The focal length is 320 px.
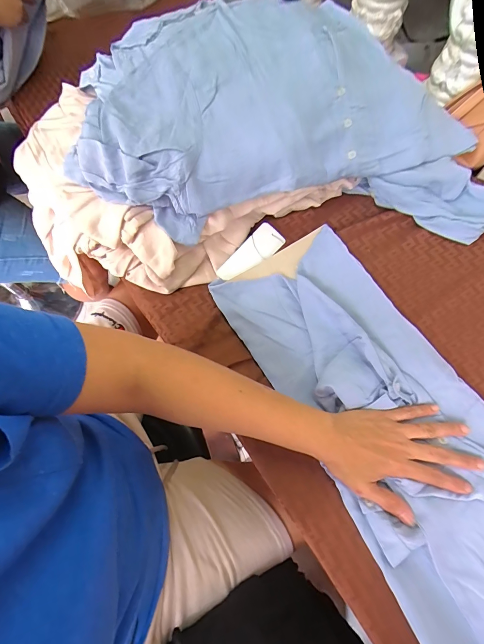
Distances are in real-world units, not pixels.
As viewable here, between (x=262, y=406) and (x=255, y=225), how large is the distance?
310 millimetres

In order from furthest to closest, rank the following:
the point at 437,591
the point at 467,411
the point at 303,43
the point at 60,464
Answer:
the point at 303,43 → the point at 467,411 → the point at 437,591 → the point at 60,464

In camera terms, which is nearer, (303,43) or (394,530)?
(394,530)

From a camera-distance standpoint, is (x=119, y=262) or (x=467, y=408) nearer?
(x=467, y=408)

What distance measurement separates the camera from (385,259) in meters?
0.51

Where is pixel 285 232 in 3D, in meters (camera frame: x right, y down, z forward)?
(0.069, -0.143, 0.534)

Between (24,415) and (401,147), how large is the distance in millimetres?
568

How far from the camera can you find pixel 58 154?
18.73 inches

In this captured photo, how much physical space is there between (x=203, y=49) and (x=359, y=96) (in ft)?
0.72

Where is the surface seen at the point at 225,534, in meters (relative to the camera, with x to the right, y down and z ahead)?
(-0.024, 0.300, 0.435)

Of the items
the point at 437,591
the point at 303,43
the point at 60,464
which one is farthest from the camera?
the point at 303,43

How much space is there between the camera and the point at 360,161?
18.64 inches

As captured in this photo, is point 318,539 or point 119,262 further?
point 119,262

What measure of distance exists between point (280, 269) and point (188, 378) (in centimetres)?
25.4

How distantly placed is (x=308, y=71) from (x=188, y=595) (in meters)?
0.70

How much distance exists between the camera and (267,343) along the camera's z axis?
1.456 feet

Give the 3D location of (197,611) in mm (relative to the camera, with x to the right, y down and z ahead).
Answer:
(-59, 381, 398)

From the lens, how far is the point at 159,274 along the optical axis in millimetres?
460

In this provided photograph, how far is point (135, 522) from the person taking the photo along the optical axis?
0.33 metres

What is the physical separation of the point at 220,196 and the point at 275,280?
140 mm

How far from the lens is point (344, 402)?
1.294 ft

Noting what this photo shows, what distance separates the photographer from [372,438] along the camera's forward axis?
369 mm

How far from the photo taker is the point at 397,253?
507 millimetres
